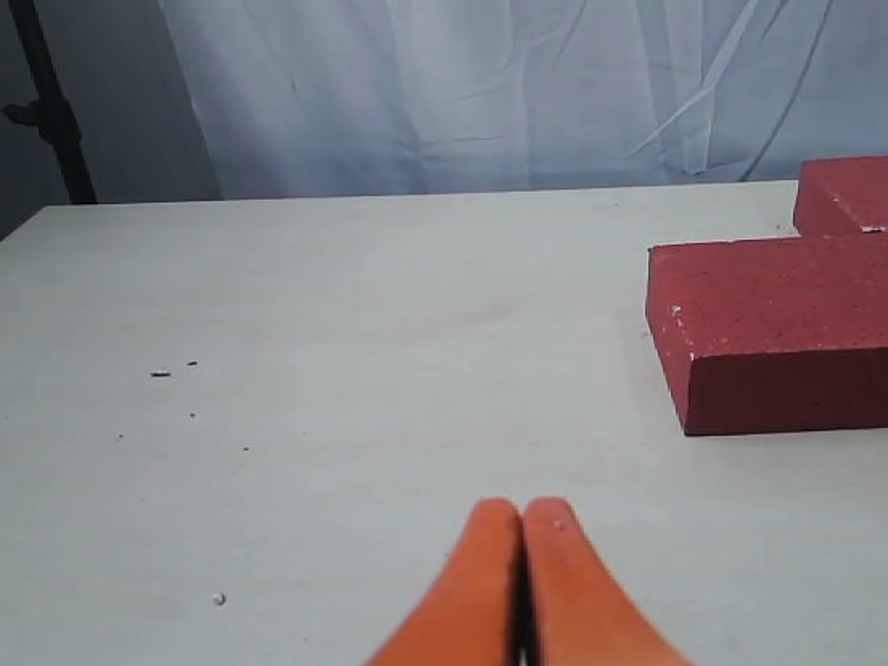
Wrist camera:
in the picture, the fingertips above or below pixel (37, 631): Above.
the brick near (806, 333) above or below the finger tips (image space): Above.
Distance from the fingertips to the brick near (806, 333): 29.9 cm.
